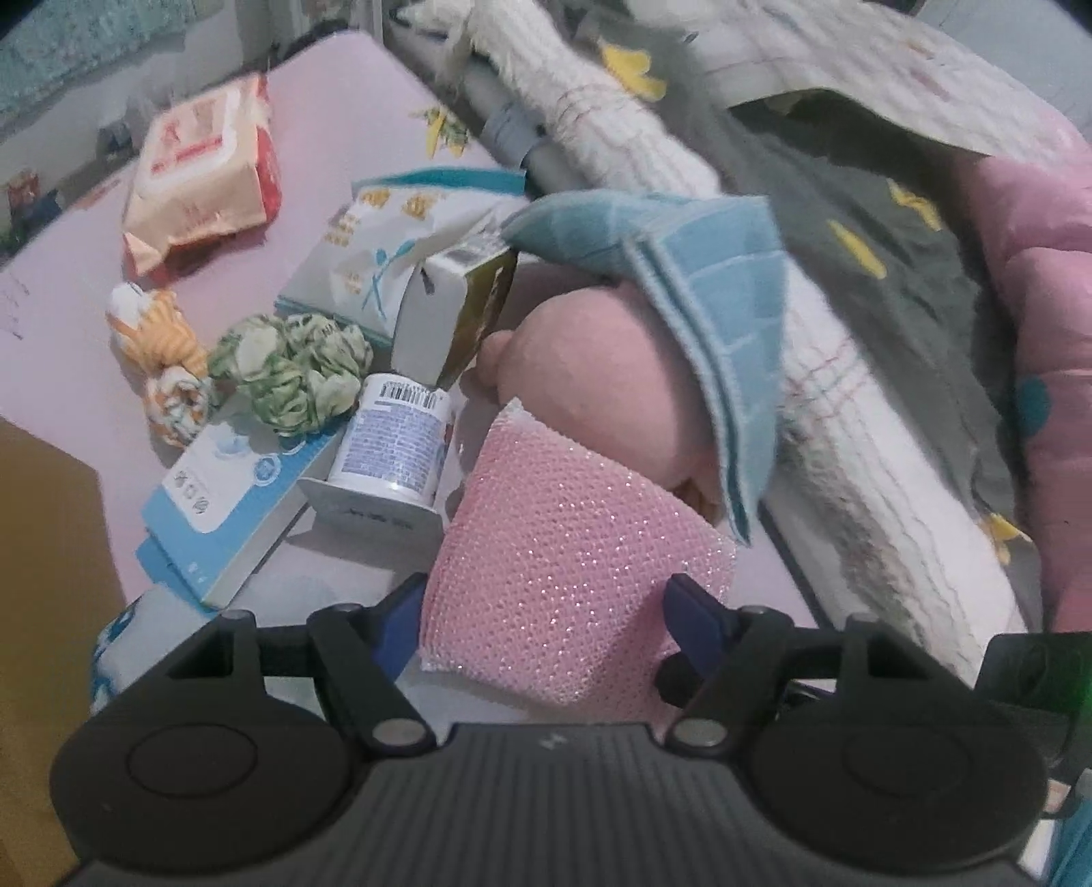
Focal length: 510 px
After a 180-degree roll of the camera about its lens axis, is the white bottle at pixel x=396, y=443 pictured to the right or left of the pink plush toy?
right

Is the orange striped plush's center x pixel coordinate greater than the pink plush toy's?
no

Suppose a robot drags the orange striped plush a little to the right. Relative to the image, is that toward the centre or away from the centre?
toward the centre

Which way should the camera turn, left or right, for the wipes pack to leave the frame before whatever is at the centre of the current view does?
right

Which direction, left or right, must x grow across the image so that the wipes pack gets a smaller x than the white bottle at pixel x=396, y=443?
right

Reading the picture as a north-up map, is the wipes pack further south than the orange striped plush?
no

